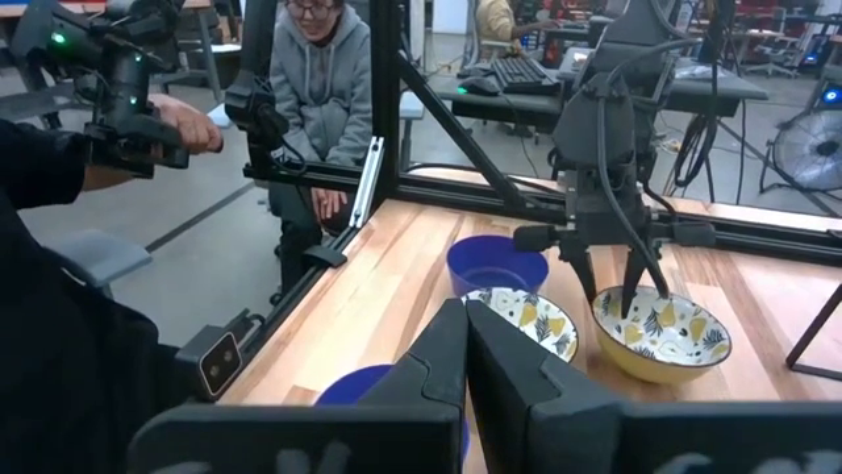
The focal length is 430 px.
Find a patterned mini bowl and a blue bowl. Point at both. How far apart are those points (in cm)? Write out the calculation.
Patterned mini bowl: at (667, 342), depth ≈ 43.6 cm
Blue bowl: at (487, 265), depth ≈ 53.5 cm
Difference in the image plane ≈ 18.6 cm
Depth difference = 53.5 − 43.6 = 9.9 cm
Distance = √(difference in the image plane² + depth difference²) = √(18.6² + 9.9²) = 21.1 cm
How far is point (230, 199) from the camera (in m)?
2.419
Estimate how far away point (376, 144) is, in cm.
67.7
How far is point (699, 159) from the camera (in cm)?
122.6
